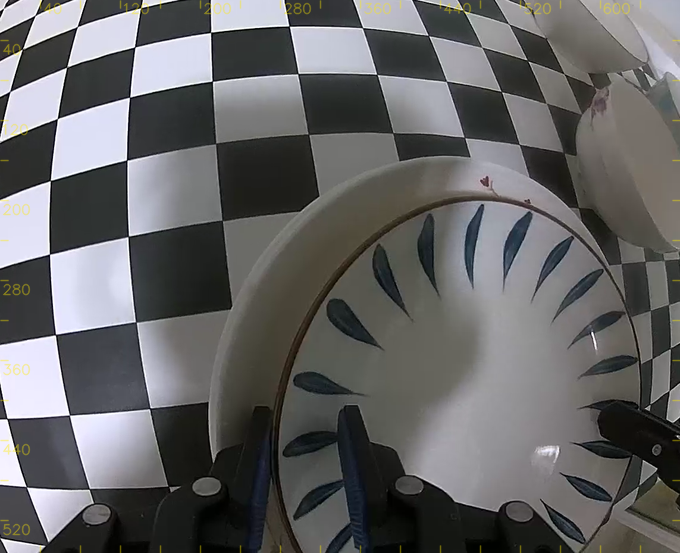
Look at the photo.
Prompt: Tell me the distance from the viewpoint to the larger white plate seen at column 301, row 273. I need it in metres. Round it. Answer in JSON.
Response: {"estimate_m": 0.12}

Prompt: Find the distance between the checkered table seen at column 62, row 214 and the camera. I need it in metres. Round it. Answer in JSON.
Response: {"estimate_m": 0.14}

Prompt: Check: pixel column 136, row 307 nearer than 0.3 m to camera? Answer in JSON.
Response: {"estimate": true}

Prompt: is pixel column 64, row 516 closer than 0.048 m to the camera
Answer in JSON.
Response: {"estimate": false}

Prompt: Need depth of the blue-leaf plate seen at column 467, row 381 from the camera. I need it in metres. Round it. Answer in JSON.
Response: {"estimate_m": 0.16}

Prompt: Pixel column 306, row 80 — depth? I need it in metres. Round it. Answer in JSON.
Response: {"estimate_m": 0.17}

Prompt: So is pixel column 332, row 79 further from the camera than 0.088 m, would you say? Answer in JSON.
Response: {"estimate": true}

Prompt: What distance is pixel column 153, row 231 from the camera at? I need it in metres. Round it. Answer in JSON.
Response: {"estimate_m": 0.15}

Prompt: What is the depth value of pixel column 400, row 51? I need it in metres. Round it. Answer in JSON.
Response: {"estimate_m": 0.19}

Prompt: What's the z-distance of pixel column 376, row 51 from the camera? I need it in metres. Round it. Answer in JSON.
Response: {"estimate_m": 0.19}

